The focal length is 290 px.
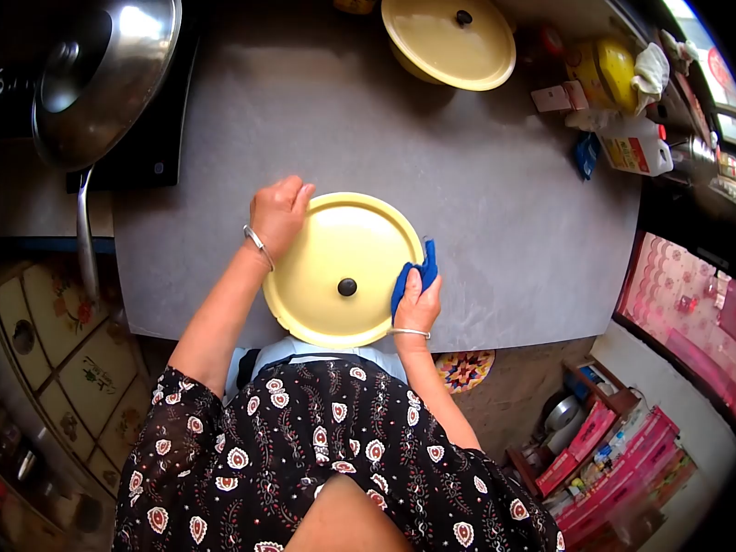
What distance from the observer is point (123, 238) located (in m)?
0.40

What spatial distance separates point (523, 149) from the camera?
506 mm

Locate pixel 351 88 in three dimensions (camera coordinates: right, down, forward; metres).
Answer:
(-0.021, -0.313, 0.400)

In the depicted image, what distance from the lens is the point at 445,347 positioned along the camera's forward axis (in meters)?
0.63

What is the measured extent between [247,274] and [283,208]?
85 mm

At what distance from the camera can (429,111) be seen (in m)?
0.44

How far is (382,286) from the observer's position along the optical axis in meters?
0.41

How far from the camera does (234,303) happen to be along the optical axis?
292 millimetres

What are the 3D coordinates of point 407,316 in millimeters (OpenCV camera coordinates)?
(55, 56, 388)

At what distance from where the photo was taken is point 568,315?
713mm

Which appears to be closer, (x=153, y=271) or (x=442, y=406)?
(x=442, y=406)

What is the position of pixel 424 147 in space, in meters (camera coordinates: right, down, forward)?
(0.105, -0.227, 0.462)

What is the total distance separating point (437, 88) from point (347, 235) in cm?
34.1

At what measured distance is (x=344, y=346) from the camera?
17.12 inches

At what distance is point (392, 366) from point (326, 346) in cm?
11.5

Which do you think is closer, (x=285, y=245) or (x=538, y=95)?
(x=285, y=245)

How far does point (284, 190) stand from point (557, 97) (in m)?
0.55

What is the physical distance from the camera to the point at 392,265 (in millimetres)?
403

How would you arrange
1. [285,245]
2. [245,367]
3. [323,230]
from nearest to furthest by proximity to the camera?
[285,245] → [323,230] → [245,367]

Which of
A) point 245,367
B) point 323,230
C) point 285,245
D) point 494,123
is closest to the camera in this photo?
point 285,245

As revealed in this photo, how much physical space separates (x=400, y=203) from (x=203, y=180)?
348mm

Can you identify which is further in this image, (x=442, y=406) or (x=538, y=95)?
(x=538, y=95)

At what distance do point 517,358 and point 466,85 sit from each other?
1955 millimetres
